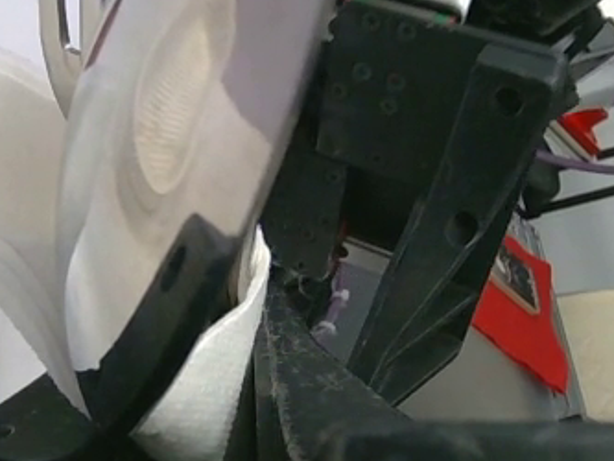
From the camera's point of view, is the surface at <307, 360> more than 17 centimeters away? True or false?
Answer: false
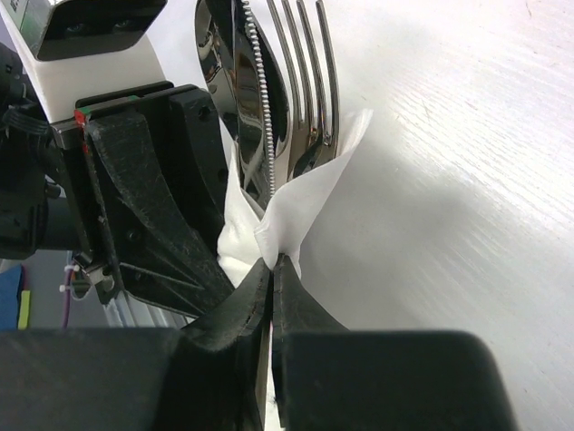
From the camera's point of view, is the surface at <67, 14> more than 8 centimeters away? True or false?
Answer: true
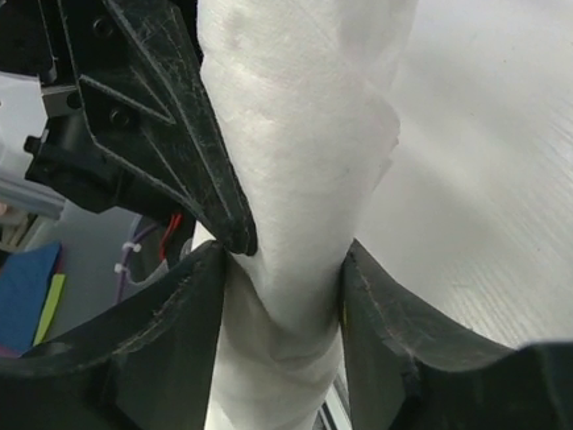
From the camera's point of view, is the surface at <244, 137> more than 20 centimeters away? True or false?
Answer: false
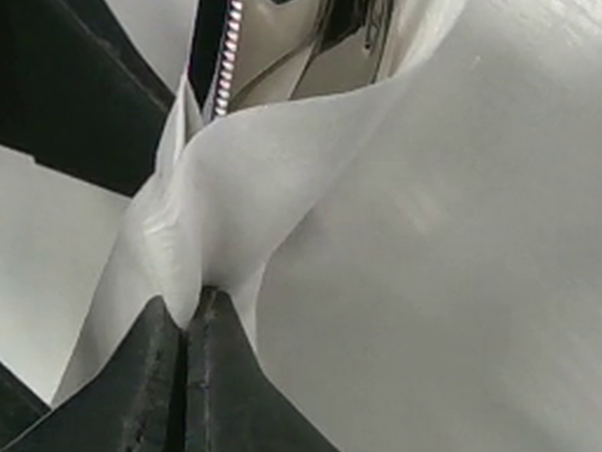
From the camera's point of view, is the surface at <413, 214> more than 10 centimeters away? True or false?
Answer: true
